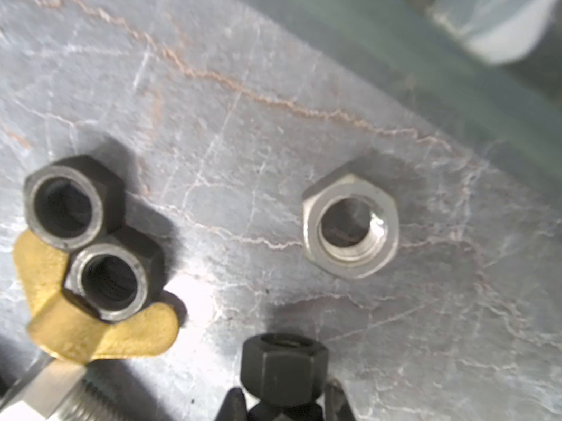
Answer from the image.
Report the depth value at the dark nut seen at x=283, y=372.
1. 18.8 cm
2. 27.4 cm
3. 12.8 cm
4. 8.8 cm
4
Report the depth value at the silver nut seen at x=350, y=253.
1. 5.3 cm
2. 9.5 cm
2
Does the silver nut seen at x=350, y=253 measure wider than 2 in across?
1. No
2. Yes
1
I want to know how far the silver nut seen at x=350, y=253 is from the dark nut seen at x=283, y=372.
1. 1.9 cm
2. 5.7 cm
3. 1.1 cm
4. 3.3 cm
4
